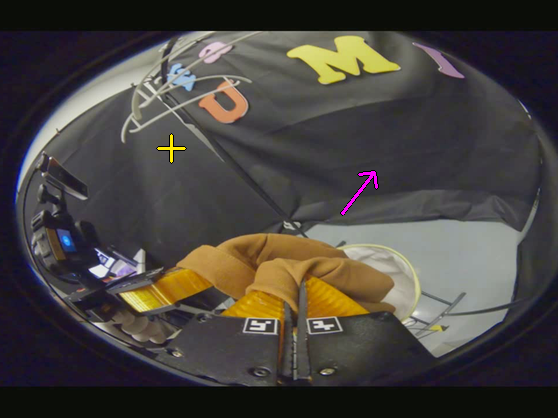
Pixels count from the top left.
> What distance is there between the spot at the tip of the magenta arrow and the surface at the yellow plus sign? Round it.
45 inches
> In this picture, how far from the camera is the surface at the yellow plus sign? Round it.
31 inches
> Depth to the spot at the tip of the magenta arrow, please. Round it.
34 inches
